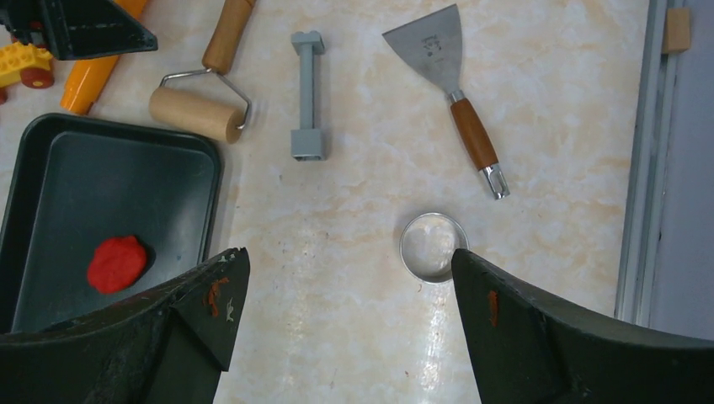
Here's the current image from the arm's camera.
Suppose a robot must pull the wooden rolling pin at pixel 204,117, not push it, so it ends up further off-centre in the image. Which side of the wooden rolling pin should the gripper hold, right or left?
(1) right (2) left
2
Would a gripper nudging the black tray at pixel 112,180 straight to the image's closest side edge push it left or right?
(1) left (2) right
1
